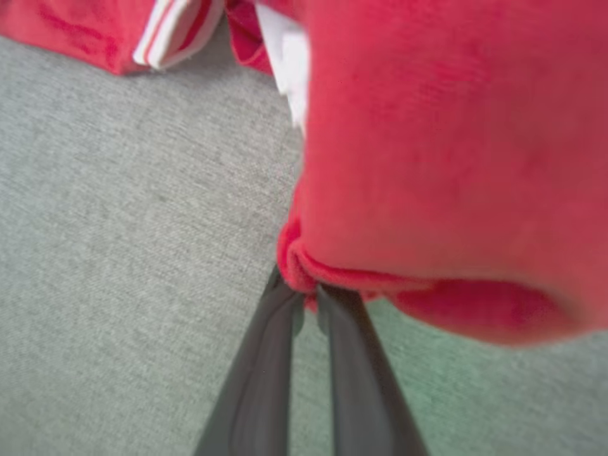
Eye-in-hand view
Question: Range to pixel (173, 388)?
Answer: 11 cm

Question: Distance of pixel (524, 426) from the lens?
Answer: 10 cm

Question: What's the range from the camera to pixel (61, 318)?
Answer: 11 cm

Question: Please report the distance between the lens and pixel (142, 171).
Answer: 10 cm

Question: Give me the range from the camera to pixel (144, 128).
Answer: 10 cm

